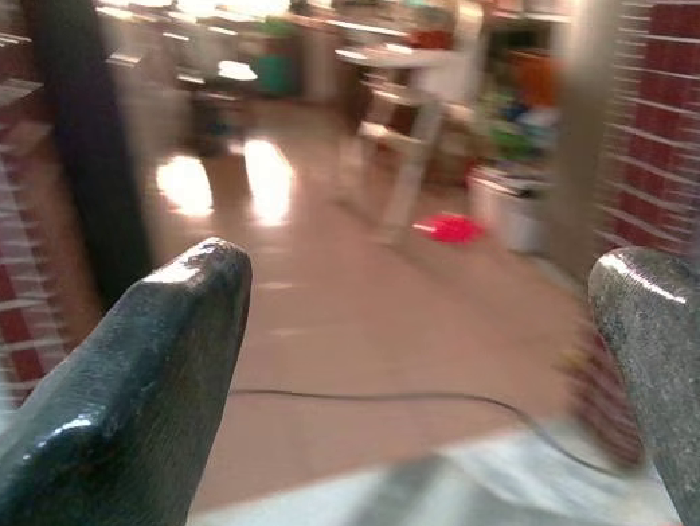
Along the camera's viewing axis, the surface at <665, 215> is 34.0 in out.
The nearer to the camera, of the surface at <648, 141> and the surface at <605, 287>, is the surface at <605, 287>.
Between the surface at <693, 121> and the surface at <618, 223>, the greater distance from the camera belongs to the surface at <618, 223>.
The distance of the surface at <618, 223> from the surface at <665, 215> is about 4.0 in.
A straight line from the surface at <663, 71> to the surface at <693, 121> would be 3.9 in long.
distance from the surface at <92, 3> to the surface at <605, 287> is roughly 38.5 in
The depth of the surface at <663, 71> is 33.0 in.
